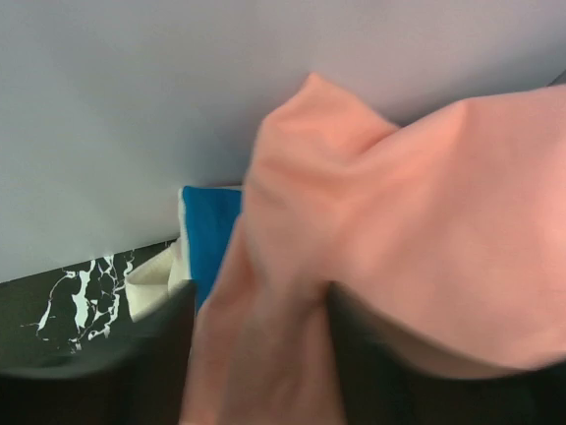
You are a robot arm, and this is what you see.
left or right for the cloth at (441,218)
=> Going by the photo, right.
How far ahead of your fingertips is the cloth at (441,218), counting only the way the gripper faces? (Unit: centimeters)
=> The cloth at (441,218): 2.9 cm.
